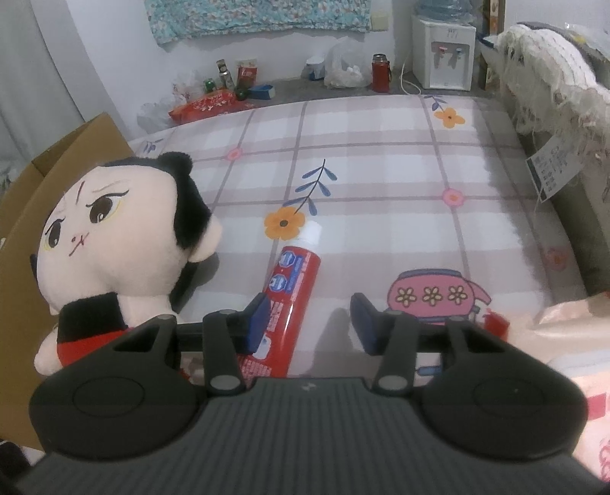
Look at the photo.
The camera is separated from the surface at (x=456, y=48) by 99.4 cm.
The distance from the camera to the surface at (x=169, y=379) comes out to 5.3 cm.
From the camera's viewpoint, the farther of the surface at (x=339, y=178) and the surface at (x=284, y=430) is the surface at (x=339, y=178).
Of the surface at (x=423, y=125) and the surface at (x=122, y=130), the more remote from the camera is the surface at (x=122, y=130).
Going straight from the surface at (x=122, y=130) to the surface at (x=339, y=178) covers 143.0 cm.
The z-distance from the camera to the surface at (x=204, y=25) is 119.5 cm.
